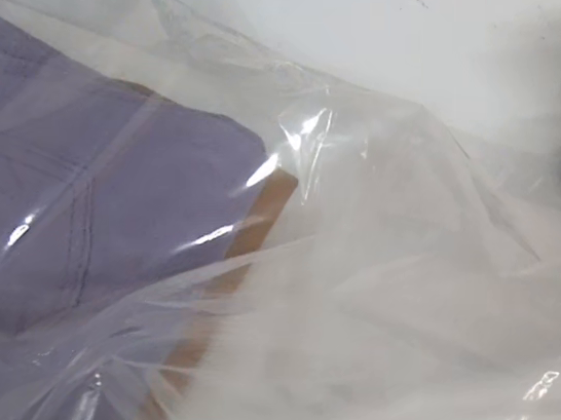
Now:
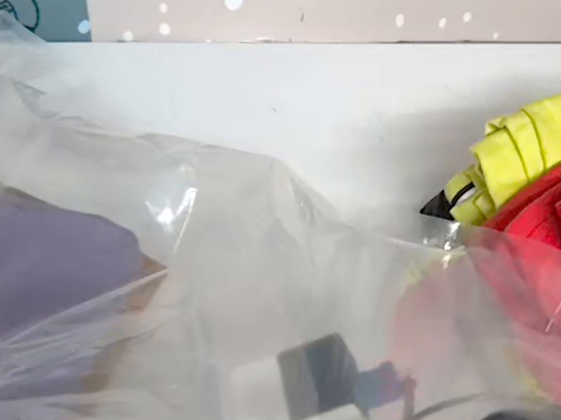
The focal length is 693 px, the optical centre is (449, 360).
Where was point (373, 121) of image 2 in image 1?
[534, 17]
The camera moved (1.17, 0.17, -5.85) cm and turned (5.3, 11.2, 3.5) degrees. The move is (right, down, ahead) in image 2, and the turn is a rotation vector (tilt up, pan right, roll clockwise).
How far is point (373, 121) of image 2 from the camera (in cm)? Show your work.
In image 1: (534, 17)
Lens distortion: small, but non-square pixels can throw off triangulation
Depth by eye: about 58.3 cm
